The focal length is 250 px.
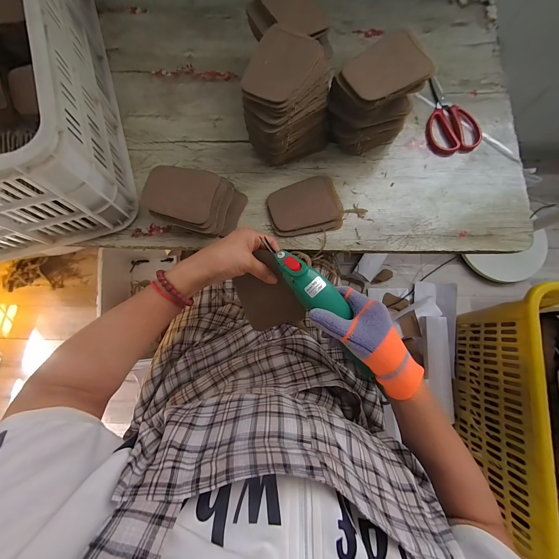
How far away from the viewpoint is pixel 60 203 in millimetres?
356

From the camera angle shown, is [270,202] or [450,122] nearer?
[270,202]

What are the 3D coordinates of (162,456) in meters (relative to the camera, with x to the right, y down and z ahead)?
(-0.089, 0.135, 0.194)

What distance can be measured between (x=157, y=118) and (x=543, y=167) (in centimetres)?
181.4

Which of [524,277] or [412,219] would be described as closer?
[412,219]

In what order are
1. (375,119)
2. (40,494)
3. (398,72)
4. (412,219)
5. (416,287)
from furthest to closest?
1. (416,287)
2. (412,219)
3. (375,119)
4. (398,72)
5. (40,494)

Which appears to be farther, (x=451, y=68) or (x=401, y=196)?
(x=451, y=68)

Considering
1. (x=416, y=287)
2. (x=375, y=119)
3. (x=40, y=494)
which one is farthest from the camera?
(x=416, y=287)

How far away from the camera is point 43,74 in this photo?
0.291 metres

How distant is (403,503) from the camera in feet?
0.701

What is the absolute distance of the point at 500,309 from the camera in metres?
0.731

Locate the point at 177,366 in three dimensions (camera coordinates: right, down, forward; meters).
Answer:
(-0.160, 0.137, 0.400)

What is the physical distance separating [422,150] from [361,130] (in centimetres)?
16.3

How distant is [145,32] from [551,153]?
5.870 ft

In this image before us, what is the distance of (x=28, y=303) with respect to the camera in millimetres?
1044

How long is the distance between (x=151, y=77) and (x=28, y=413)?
2.051 feet

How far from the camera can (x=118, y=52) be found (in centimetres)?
54.7

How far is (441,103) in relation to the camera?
0.523m

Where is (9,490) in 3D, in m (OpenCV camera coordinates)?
(-0.163, 0.128, 0.154)

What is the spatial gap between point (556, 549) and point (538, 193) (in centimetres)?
136.0

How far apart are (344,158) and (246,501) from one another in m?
0.529

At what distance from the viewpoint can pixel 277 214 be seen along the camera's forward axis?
0.462 meters

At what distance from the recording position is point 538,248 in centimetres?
102.1
